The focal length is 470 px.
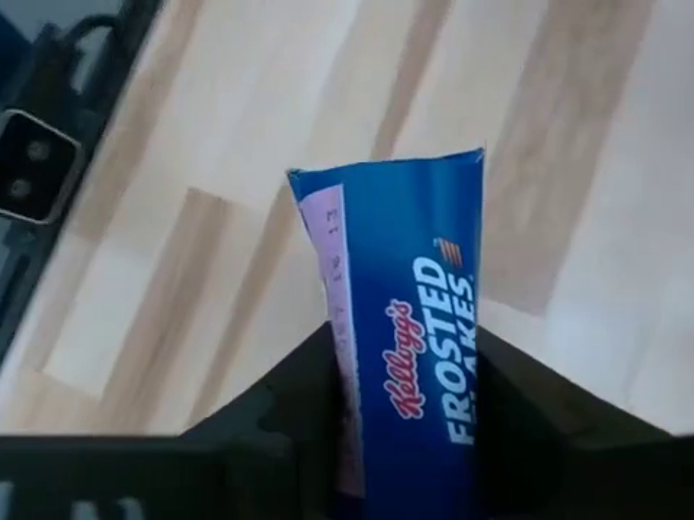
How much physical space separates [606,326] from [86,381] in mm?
232

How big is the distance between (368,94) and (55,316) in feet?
0.60

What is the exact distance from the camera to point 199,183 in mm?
224

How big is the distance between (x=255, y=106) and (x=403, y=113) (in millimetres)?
72

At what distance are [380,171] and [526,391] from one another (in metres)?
0.04

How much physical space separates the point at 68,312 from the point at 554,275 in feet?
0.73

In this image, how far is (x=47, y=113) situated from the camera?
0.21m

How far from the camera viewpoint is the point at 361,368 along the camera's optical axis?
7.7cm

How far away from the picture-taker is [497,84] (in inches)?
8.53

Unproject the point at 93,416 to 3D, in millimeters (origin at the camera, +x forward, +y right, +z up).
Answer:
(211, -115, -71)

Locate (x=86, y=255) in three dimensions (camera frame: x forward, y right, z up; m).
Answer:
(0.223, -0.125, 0.002)

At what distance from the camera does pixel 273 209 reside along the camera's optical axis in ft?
0.72

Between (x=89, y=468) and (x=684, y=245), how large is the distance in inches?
9.17

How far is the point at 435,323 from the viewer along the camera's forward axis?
0.251ft

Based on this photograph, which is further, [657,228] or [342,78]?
[342,78]

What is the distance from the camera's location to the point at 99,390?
213 mm

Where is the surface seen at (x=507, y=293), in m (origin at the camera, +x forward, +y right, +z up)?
(0.203, 0.070, -0.015)

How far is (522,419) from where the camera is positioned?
0.07 metres

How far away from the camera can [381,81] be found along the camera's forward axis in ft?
0.73
